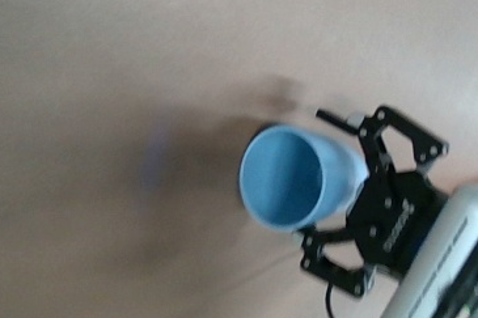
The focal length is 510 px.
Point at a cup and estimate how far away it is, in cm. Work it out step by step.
Pixel: (294, 178)
Edges: (283, 231), (315, 133)
Apparent size = √((315 - 283)² + (231 - 133)²) = 103 px
True size ≈ 8.2 cm
Distance from the camera = focal length × true size / apparent size = 510 × 8.2 / 103 = 40.6 cm
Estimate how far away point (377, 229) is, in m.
0.370
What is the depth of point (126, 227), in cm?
34.9
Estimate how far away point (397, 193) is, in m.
0.366
